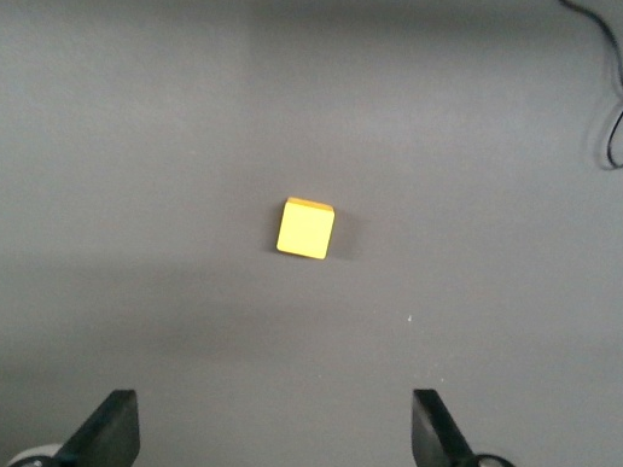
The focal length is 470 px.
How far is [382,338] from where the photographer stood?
549 millimetres

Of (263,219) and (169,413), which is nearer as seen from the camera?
(263,219)

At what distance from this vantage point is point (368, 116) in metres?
0.505

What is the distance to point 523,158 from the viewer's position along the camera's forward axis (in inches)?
20.24

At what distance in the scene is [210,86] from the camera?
1.631 feet

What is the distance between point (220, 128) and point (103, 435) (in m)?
0.420

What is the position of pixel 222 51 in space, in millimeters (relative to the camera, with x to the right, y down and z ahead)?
(-94, -192, 491)

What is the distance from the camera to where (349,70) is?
1.628ft

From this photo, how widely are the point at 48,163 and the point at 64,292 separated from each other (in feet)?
0.492

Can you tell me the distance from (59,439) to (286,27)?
0.564 m

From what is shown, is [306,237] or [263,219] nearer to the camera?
[306,237]

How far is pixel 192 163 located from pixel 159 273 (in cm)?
13.2

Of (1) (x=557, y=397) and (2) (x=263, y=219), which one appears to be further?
(1) (x=557, y=397)

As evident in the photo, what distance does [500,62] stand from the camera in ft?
1.628

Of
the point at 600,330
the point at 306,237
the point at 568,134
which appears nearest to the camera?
the point at 306,237

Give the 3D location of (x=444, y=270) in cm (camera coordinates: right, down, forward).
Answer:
(15.1, 4.3, 53.5)

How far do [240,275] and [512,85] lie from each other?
36.0cm

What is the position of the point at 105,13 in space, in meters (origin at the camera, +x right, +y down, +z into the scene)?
(-0.216, -0.231, 0.483)

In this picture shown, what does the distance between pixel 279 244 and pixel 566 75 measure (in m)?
0.351

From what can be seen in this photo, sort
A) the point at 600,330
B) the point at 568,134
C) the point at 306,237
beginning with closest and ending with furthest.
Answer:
1. the point at 306,237
2. the point at 568,134
3. the point at 600,330

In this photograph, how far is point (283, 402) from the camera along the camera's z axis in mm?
563

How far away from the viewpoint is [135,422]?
6.05 inches

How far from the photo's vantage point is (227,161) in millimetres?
511
